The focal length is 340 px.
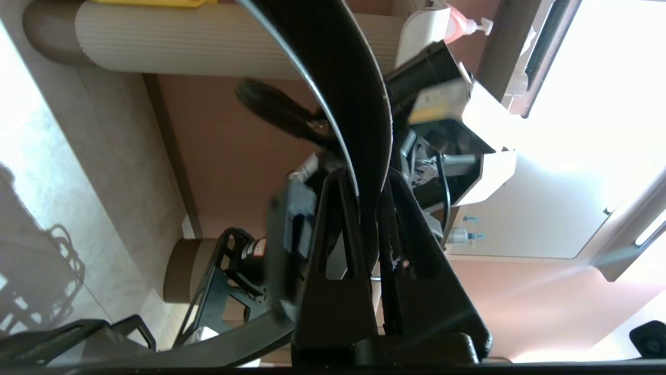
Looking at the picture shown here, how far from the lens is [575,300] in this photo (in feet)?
6.131

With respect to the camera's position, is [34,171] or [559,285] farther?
[559,285]

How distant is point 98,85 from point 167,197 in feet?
1.615

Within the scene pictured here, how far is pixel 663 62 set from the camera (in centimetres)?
103.6

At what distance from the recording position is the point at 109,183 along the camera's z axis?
3.125 ft

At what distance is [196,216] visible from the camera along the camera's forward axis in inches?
57.95

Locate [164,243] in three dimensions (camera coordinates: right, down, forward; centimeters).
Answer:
(-62.3, 19.2, 126.6)

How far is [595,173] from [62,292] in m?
1.786

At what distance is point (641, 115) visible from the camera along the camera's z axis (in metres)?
1.151

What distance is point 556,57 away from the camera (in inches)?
40.36

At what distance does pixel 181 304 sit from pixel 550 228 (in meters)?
1.659

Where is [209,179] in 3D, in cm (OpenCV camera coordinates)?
(-48.2, -4.8, 134.7)

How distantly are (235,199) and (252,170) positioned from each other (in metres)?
0.176

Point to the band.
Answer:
[353,104]

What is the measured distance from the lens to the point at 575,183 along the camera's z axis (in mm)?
1345

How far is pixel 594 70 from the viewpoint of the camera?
1053 mm

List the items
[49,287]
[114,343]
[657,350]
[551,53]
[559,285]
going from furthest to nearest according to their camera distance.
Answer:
[559,285] > [551,53] > [49,287] > [114,343] > [657,350]

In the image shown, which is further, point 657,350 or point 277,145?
point 277,145
